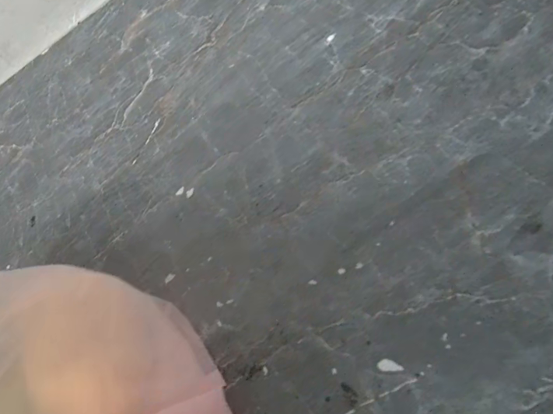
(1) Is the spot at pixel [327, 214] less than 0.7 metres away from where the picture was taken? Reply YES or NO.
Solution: YES
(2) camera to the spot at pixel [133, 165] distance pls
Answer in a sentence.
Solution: The camera sees the spot at pixel [133, 165] at a depth of 0.355 metres.
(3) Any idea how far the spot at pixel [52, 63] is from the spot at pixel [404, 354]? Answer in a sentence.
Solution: The Euclidean distance from the spot at pixel [52, 63] to the spot at pixel [404, 354] measures 0.368 metres.
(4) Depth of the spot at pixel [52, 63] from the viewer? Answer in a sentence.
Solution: Relative to the camera, the spot at pixel [52, 63] sits at a depth of 0.451 metres.
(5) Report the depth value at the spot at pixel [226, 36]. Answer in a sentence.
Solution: The range from the camera to the spot at pixel [226, 36] is 0.375 metres.
